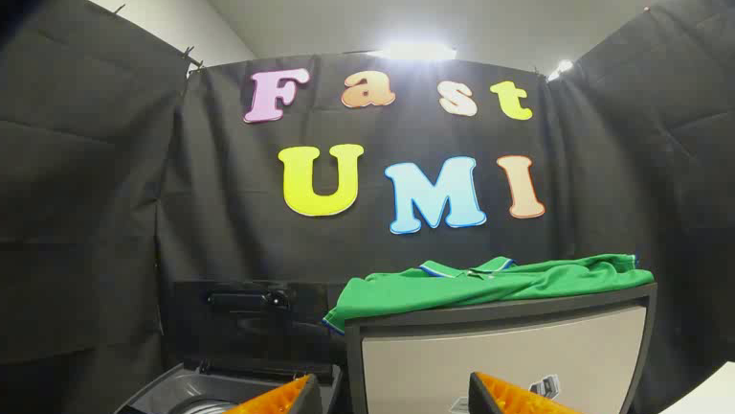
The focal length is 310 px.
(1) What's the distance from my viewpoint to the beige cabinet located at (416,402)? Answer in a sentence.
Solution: From where the picture was taken, the beige cabinet located at (416,402) is about 10.2 in away.
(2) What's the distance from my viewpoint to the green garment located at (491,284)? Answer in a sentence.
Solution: From where the picture was taken, the green garment located at (491,284) is about 12.2 in away.
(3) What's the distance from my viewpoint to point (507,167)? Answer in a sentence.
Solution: From where the picture was taken, point (507,167) is about 44.3 in away.
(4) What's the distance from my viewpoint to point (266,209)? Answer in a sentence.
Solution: From where the picture was taken, point (266,209) is about 43.4 in away.
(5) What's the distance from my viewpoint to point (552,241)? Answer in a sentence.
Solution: From where the picture was taken, point (552,241) is about 40.4 in away.
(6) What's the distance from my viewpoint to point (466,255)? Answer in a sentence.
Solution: From where the picture was taken, point (466,255) is about 41.6 in away.
